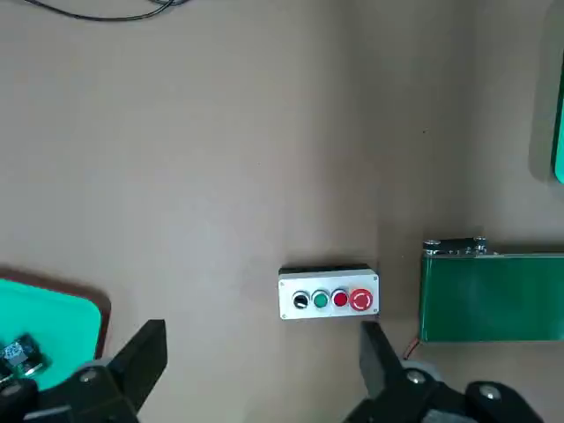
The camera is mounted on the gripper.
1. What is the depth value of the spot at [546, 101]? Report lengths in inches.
Around 24 in
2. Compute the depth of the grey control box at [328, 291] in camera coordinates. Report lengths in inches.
Around 23 in
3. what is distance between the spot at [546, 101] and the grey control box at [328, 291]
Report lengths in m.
Around 0.52 m
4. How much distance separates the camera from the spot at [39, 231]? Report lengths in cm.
Around 63 cm
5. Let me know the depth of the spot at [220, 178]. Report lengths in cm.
Around 62 cm
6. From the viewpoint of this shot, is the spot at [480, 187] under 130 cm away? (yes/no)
Yes
